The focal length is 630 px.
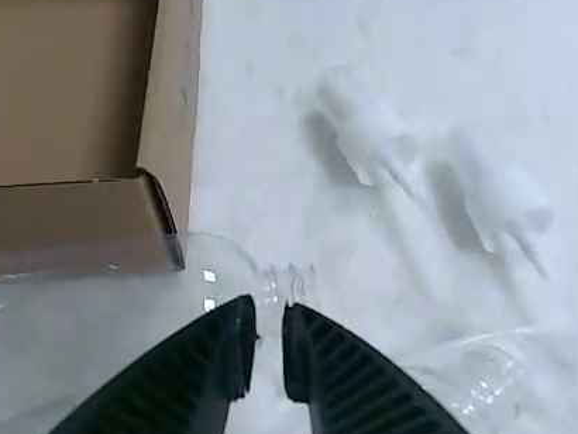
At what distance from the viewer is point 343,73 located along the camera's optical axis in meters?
0.253

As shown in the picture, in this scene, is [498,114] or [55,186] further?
[498,114]

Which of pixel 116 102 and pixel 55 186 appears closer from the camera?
pixel 55 186

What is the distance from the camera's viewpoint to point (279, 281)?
0.699 ft

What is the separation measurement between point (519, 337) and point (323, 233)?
0.073m

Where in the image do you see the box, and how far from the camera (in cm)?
[41,75], 26.0 cm

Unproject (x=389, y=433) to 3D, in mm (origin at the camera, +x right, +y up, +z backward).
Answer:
(15, -32, -94)

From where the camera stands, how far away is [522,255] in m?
0.217

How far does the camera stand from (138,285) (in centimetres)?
21.0

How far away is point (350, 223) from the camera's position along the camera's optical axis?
22.5cm

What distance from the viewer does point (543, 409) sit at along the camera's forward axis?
0.628ft

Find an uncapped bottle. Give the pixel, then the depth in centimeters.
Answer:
(41, 305), 20.7 centimeters

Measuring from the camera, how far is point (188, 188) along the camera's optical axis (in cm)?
22.3

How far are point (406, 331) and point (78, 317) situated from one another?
0.106m

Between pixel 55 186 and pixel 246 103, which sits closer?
pixel 55 186

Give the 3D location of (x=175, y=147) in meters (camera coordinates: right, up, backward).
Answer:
(-0.035, 0.022, -0.199)

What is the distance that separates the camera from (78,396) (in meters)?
0.191

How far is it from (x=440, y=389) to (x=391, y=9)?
173 millimetres

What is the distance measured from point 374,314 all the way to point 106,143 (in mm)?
119
